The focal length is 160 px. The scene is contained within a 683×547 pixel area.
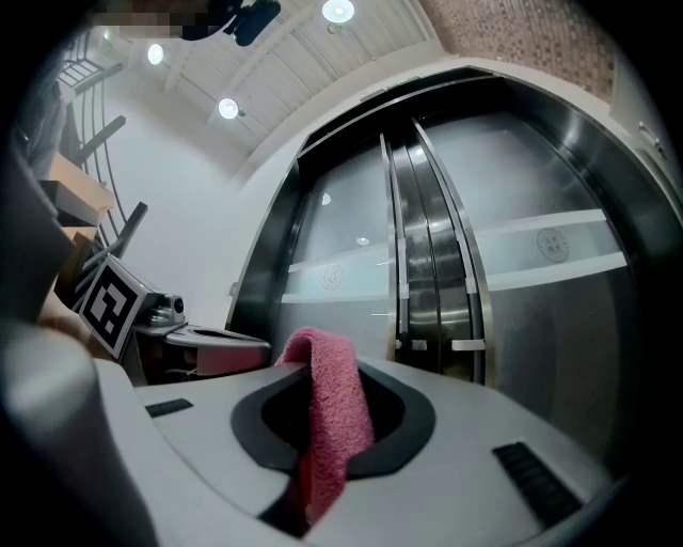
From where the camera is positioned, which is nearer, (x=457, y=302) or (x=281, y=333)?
(x=457, y=302)

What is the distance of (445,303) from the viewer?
441mm

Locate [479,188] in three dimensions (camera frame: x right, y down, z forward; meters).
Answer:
(0.595, -0.352, 0.516)

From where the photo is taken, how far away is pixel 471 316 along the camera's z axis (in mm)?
384

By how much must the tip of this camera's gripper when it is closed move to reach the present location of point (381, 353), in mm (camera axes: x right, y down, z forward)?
(148, 224, 397)

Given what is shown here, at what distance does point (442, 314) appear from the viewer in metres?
0.435

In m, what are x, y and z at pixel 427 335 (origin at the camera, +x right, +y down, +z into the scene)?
(0.265, 0.196, 0.436)

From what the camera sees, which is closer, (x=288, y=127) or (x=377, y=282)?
(x=377, y=282)

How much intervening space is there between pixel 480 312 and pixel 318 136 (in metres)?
2.332

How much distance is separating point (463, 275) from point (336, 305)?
1.648ft

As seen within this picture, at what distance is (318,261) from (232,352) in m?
0.778

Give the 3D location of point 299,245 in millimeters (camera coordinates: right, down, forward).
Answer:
(-275, -177, 1074)

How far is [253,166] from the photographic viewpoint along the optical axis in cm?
453.9

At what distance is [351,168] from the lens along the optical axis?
112.6cm

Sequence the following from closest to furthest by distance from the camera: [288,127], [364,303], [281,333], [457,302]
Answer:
[457,302], [364,303], [281,333], [288,127]

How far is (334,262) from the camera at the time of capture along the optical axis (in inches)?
32.04

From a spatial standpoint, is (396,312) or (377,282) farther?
(377,282)

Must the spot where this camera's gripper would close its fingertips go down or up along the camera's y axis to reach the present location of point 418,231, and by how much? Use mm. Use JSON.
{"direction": "up", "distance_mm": 211}

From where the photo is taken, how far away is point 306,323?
76.1 centimetres

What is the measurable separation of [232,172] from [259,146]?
120.7 centimetres

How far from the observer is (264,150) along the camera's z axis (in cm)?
411.2

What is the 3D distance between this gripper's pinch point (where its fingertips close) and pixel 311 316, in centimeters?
69.0

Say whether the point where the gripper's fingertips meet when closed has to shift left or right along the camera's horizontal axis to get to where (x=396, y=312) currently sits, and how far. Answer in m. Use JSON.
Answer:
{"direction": "right", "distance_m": 0.170}

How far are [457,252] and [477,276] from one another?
0.474ft

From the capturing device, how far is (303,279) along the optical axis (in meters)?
0.901

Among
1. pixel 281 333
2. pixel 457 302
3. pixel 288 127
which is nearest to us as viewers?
pixel 457 302

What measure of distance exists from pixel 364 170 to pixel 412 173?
0.409 m
